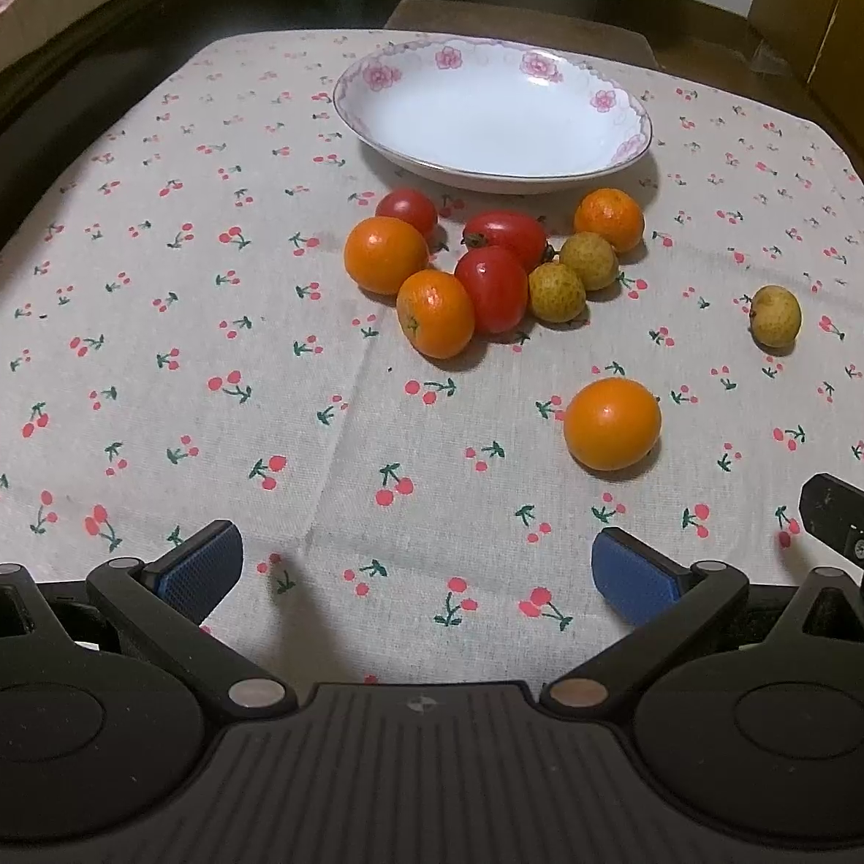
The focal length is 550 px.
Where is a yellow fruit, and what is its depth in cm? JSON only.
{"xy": [554, 288], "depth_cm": 21.5}
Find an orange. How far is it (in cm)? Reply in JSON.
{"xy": [384, 248], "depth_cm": 21.5}
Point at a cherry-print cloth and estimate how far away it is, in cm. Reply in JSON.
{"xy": [168, 357], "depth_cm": 21.7}
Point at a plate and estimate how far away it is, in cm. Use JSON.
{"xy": [497, 116], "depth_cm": 31.1}
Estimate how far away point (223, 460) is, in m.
0.195
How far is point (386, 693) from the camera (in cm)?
6.1
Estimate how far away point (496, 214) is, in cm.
23.2
